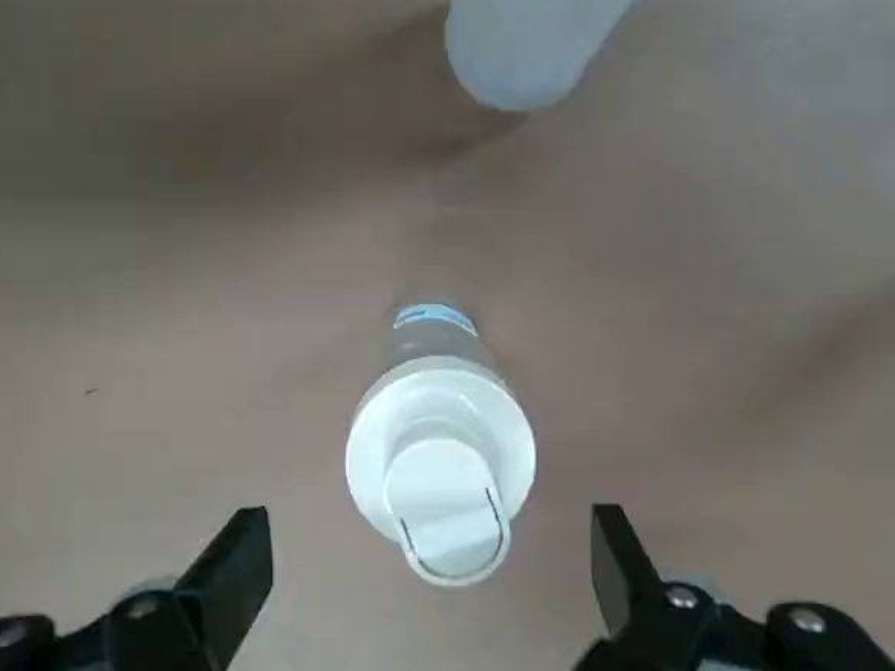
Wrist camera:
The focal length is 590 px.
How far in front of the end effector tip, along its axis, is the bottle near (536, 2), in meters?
0.092
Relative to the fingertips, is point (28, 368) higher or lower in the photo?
higher
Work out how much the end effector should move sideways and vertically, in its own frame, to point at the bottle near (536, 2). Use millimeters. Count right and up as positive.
+34, +163
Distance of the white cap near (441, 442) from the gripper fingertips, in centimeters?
2.3
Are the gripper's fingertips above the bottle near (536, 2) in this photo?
no
